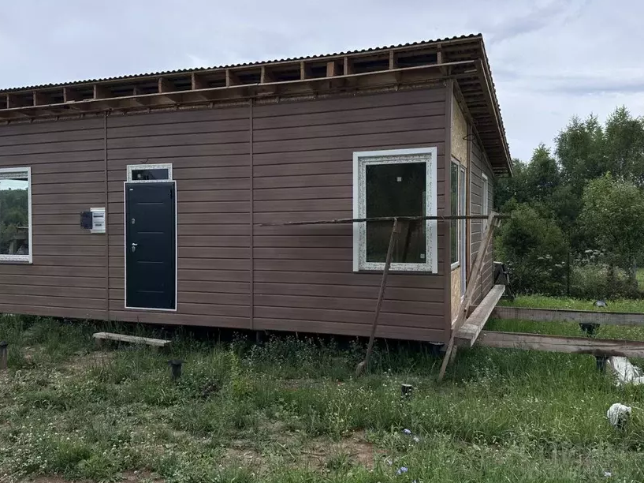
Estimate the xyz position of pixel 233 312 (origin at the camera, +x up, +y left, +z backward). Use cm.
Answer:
(-92, 115, -688)

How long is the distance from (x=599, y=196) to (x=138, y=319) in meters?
11.7

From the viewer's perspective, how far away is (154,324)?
7.53m

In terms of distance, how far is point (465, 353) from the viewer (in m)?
6.21

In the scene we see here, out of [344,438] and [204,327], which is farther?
[204,327]

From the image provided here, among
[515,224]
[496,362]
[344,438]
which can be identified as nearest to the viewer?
[344,438]

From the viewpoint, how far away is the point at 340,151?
6263 millimetres

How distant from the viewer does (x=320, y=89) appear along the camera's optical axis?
20.7 ft

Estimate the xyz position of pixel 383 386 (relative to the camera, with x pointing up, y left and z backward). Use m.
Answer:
(-1.35, -0.58, -4.99)

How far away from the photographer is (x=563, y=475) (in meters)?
2.82

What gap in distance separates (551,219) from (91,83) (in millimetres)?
12965

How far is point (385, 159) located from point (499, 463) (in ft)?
12.4

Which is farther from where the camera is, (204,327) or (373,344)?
(204,327)

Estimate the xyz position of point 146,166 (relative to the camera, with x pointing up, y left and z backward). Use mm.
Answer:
(1030, 2426, -7285)

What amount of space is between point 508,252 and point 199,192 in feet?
31.3

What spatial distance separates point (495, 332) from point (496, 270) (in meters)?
6.19

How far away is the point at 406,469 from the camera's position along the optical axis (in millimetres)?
3036

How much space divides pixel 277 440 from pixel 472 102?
507 centimetres

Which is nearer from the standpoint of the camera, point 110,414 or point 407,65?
point 110,414

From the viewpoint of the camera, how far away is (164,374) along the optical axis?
221 inches

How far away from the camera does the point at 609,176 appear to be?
14242mm

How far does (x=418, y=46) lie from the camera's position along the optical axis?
5.49 meters

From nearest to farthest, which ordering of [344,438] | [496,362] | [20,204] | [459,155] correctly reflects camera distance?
[344,438]
[496,362]
[459,155]
[20,204]
